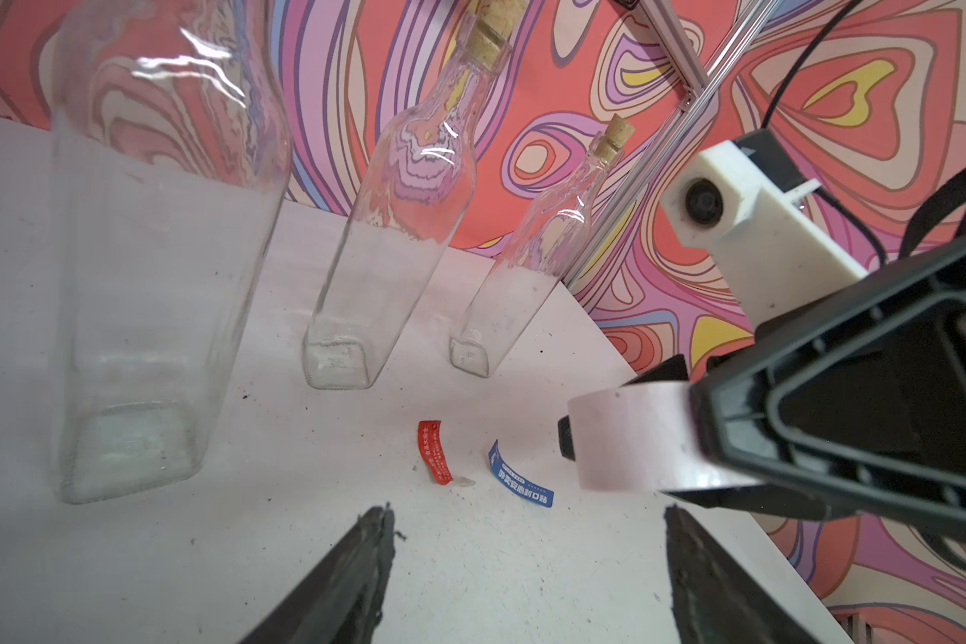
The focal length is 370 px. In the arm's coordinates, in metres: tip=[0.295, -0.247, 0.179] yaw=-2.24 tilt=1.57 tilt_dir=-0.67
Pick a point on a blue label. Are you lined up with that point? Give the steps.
Blue label: at (511, 479)
Where the gripper would land, going straight down: (523, 527)
Offset right in the image ≈ 0.094 m, after correcting for the viewing angle (in raw pixels, the point is left of the landing spot)
Offset up in the image ≈ 0.171 m
Image right, in the arm's axes = (cos(yaw), sin(yaw)) = (cos(-2.24), sin(-2.24)) = (-0.620, -0.784)
Image up, in the arm's axes = (-sin(yaw), cos(yaw)) = (0.784, -0.620)
Move = offset right · image right + offset up · image up = 0.094 · (-0.620, -0.784) + 0.171 · (0.784, -0.620) = (0.076, -0.180) m
Target = tip + move = (0.295, -0.247) + (0.076, -0.180) = (0.371, -0.427) m
Distance to move = √(0.076² + (-0.180)²) = 0.195 m
Lined up (within 0.02 m)? 0.195 ≥ 0.02, so no
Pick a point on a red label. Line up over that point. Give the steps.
Red label: at (431, 452)
Where the gripper would land, going straight down: (523, 527)
Offset right in the image ≈ 0.017 m, after correcting for the viewing angle (in raw pixels, the point is left of the landing spot)
Offset up in the image ≈ 0.162 m
Image right, in the arm's axes = (cos(yaw), sin(yaw)) = (cos(-2.24), sin(-2.24)) = (-0.620, -0.784)
Image up, in the arm's axes = (-sin(yaw), cos(yaw)) = (0.784, -0.620)
Move = offset right · image right + offset up · image up = 0.017 · (-0.620, -0.784) + 0.162 · (0.784, -0.620) = (0.116, -0.114) m
Target = tip + move = (0.295, -0.247) + (0.116, -0.114) = (0.411, -0.361) m
Distance to move = √(0.116² + (-0.114)²) = 0.163 m
Already lined up (within 0.02 m)? 0.163 ≥ 0.02, so no
